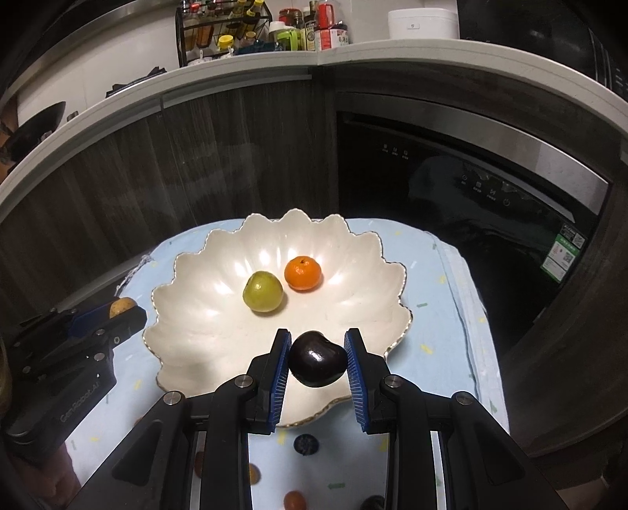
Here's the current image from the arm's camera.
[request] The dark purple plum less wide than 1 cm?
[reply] no
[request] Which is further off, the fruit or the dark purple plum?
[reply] the fruit
